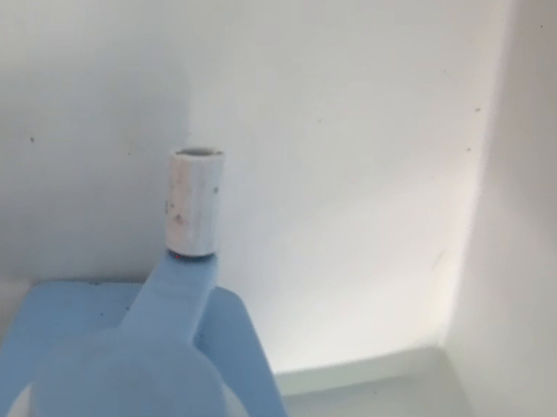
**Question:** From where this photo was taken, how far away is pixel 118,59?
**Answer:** roughly 9.9 cm

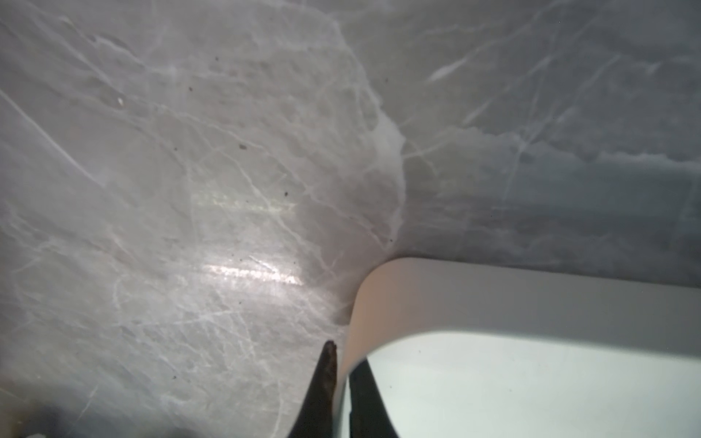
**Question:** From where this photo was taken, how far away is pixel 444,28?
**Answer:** roughly 7.1 cm

